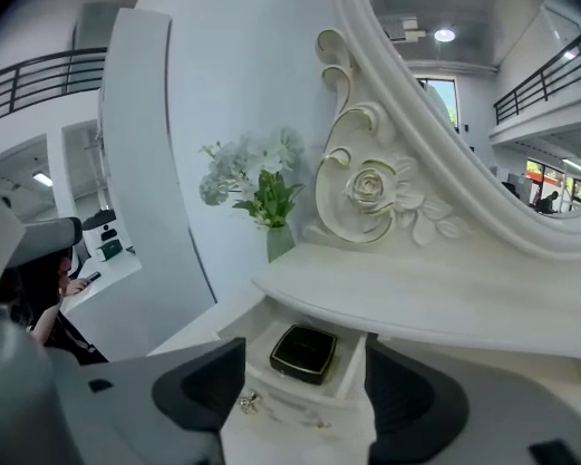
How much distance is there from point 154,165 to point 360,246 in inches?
29.61

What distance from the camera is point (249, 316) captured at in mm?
192

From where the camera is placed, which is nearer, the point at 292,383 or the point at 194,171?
the point at 292,383

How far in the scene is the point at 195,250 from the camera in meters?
0.717

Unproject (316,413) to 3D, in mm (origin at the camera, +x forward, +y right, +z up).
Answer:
(78, 17, -127)

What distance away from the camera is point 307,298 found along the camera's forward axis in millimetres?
163

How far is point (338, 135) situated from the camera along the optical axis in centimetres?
20.9

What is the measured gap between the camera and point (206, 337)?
0.224m

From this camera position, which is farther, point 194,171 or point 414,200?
point 194,171

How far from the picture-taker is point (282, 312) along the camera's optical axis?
22.0 centimetres

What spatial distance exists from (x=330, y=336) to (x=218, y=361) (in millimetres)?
163

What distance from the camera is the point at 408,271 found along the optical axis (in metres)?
0.182

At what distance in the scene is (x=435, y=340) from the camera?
92mm

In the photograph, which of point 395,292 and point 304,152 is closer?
point 395,292

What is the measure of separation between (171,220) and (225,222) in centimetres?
31.0

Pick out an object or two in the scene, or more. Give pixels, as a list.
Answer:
- open drawer (356,370)

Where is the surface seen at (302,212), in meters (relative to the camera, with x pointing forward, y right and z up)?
(0.298, 0.021, 0.036)

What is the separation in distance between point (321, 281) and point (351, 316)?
0.062 meters
